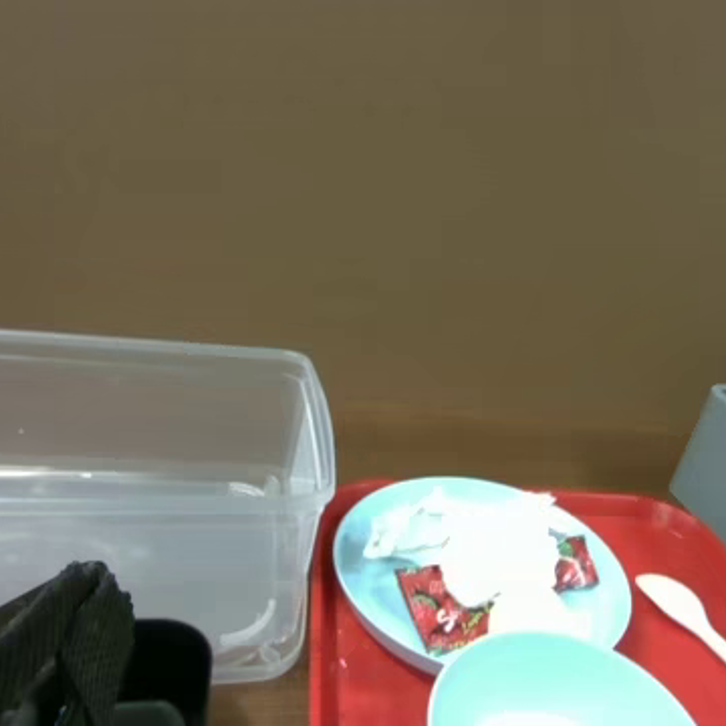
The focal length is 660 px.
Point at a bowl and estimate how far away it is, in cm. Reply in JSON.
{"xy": [525, 678], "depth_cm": 31.1}
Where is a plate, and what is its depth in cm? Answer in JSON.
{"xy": [368, 575], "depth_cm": 38.9}
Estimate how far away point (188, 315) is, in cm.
58.5
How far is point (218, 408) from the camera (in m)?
0.445
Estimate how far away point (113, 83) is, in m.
0.503
